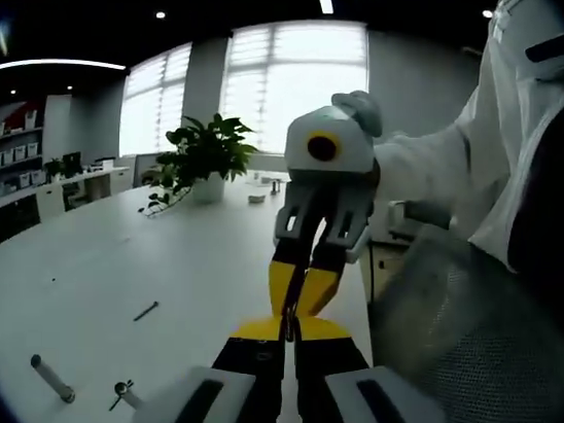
Operator: Compared with pixel (102,204), is pixel (207,103) closer to the camera? True or false?
Robot: false
Operator: What's the z-distance of pixel (324,295) from the camera?
Robot: 0.14 m
Operator: Could you tell me how far apart pixel (422,338) and pixel (268,42) really are?
Robot: 3.01 m
Operator: How far away does pixel (209,72) sit from the point where this was shot?
Robot: 2.35 m
